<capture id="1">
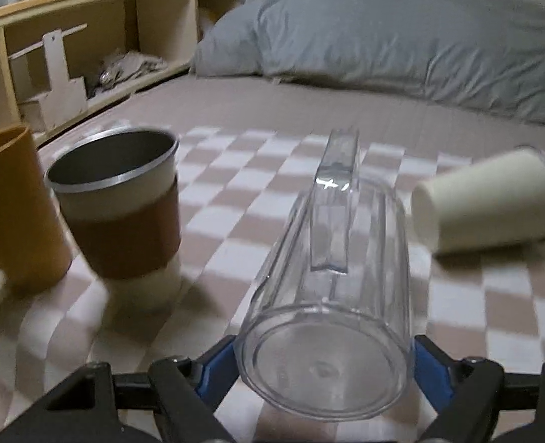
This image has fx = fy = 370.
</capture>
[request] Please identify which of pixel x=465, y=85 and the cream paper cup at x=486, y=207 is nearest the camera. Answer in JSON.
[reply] {"value": "cream paper cup at x=486, y=207"}
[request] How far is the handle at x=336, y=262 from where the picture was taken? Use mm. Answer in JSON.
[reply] {"value_mm": 132}
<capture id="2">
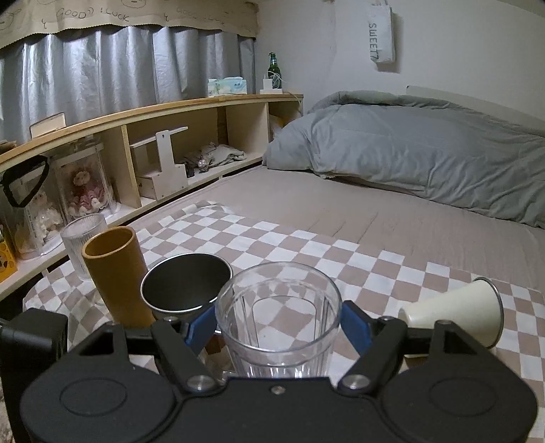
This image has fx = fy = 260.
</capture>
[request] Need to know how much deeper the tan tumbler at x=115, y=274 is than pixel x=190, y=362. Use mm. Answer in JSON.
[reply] {"value_mm": 178}
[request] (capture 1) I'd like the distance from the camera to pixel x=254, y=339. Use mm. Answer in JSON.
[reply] {"value_mm": 114}
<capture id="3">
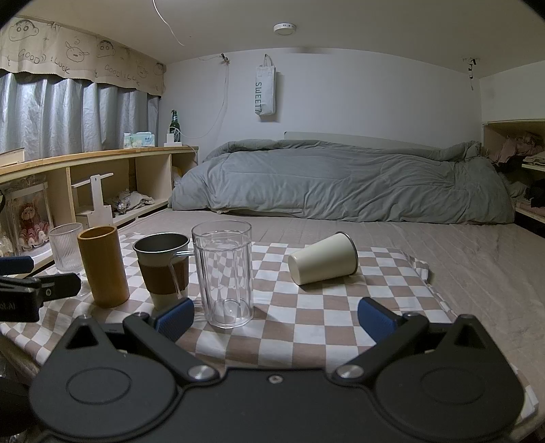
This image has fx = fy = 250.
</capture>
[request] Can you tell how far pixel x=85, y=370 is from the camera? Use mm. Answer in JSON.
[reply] {"value_mm": 45}
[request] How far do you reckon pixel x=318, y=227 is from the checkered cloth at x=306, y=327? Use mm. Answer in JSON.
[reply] {"value_mm": 733}
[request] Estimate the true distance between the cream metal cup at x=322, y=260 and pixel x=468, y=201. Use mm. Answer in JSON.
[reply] {"value_mm": 1119}
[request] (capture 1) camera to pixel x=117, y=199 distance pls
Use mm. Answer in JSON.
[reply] {"value_mm": 179}
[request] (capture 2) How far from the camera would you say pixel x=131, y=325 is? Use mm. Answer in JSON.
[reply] {"value_mm": 273}
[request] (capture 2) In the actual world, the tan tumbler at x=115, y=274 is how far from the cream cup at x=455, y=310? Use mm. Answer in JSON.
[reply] {"value_mm": 352}
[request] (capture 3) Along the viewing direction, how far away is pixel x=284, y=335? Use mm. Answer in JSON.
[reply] {"value_mm": 307}
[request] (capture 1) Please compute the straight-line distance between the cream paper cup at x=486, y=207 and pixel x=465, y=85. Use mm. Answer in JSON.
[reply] {"value_mm": 760}
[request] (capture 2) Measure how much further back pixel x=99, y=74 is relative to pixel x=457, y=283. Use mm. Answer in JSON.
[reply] {"value_mm": 419}
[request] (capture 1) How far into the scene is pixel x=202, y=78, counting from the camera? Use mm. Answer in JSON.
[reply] {"value_mm": 1038}
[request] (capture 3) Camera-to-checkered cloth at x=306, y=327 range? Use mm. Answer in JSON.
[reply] {"value_mm": 323}
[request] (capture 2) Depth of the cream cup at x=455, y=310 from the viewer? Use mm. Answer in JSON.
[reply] {"value_mm": 202}
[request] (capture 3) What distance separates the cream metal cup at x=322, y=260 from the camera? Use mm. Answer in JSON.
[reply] {"value_mm": 416}
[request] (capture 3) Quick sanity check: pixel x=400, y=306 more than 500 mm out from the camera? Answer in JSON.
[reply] {"value": false}
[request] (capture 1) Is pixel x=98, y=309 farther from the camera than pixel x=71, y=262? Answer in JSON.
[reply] {"value": false}
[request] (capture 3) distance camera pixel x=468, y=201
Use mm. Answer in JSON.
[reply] {"value_mm": 1032}
